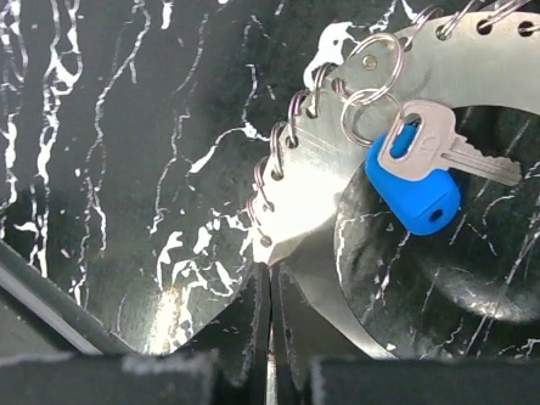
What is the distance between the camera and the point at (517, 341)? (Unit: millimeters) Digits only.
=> 166
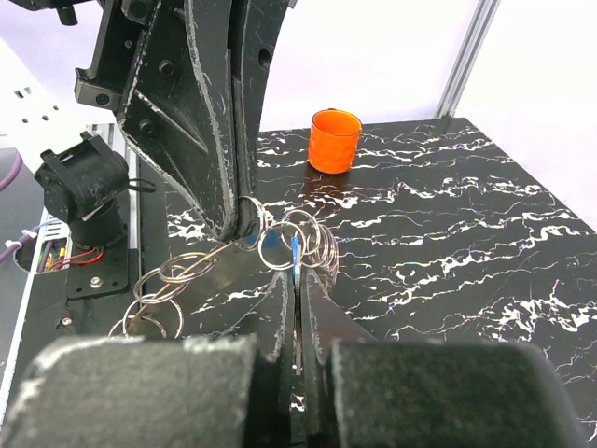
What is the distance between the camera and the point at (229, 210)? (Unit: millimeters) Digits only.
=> 146
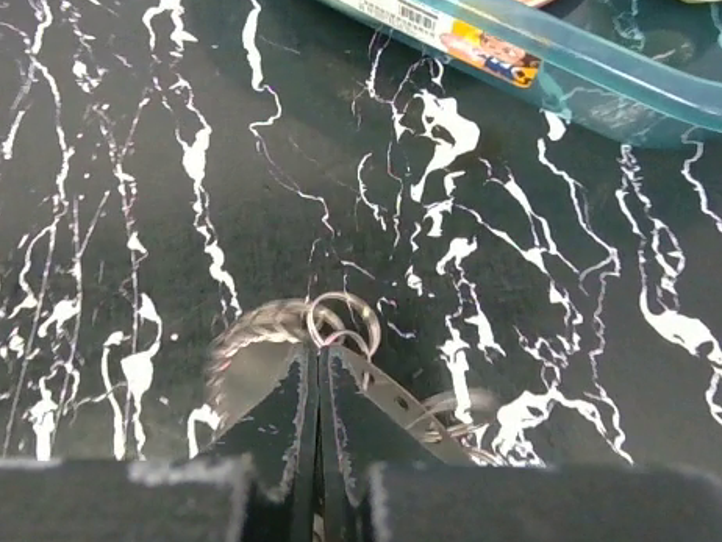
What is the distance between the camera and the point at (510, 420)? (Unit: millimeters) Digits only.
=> 268
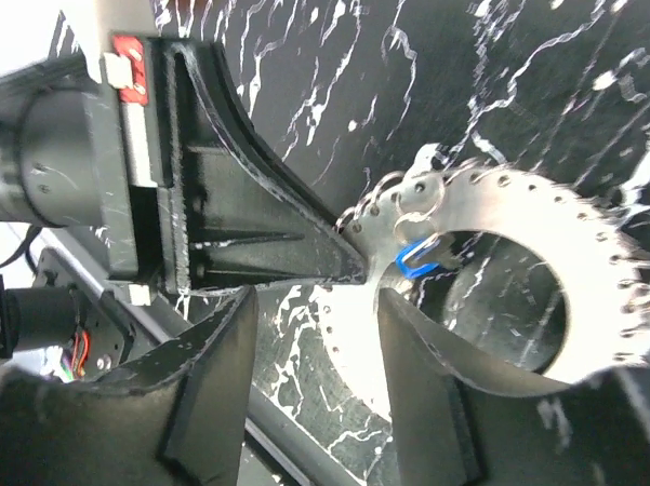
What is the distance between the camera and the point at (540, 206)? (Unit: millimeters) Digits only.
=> 170
